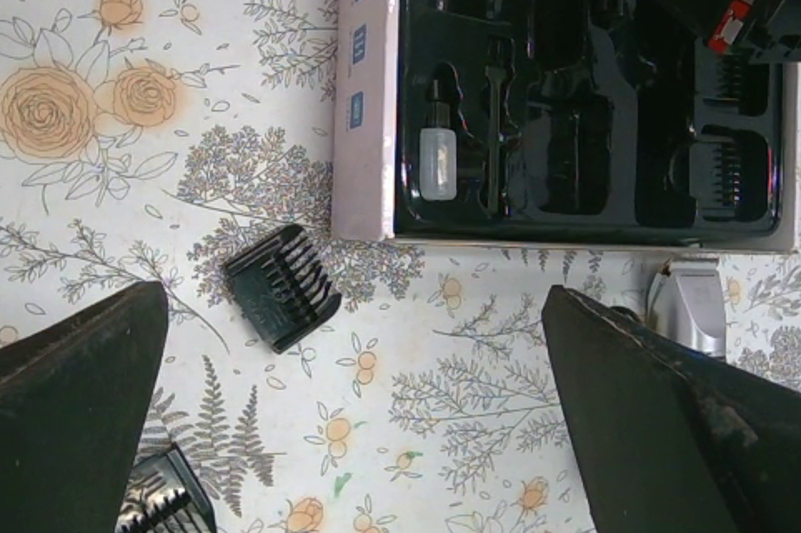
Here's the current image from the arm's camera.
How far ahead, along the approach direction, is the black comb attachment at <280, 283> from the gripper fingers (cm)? 9.0 cm
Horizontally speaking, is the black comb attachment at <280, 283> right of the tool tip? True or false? false
